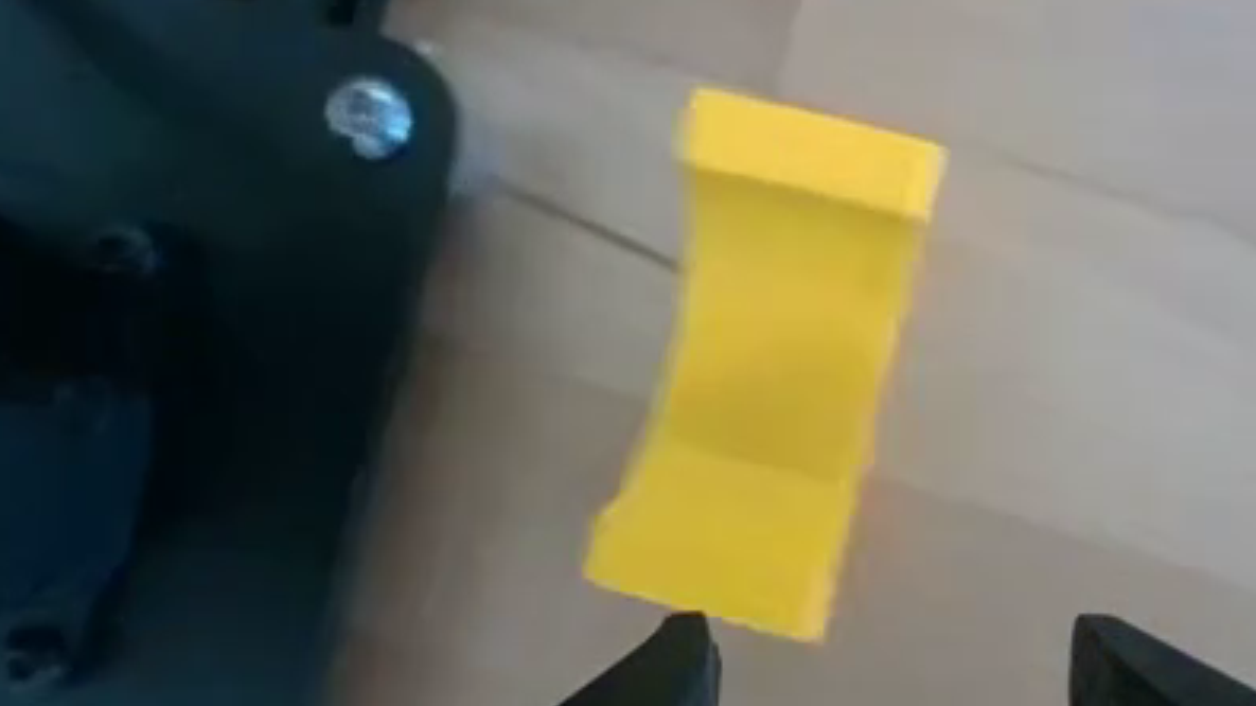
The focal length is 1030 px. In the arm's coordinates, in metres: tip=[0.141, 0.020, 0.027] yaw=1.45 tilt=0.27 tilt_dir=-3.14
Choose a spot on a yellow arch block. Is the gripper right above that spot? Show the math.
Yellow arch block: at (720, 539)
Where the gripper would land: (862, 595)
Error right in the image ≈ -0.019 m
Error up in the image ≈ 0.011 m
Image right, in the arm's axes = (cos(yaw), sin(yaw)) = (cos(1.45), sin(1.45)) = (0.121, 0.993)
Image up, in the arm's axes = (-sin(yaw), cos(yaw)) = (-0.993, 0.121)
Move = error right × image right + error up × image up = -0.019 × (0.121, 0.993) + 0.011 × (-0.993, 0.121) = (-0.013, -0.018) m
Goal = tip + move = (0.141, 0.020) + (-0.013, -0.018) = (0.128, 0.002) m
Length of the move = √((-0.013)² + (-0.018)²) = 0.022 m
Lined up (within 0.02 m)? 0.022 ≥ 0.02, so no
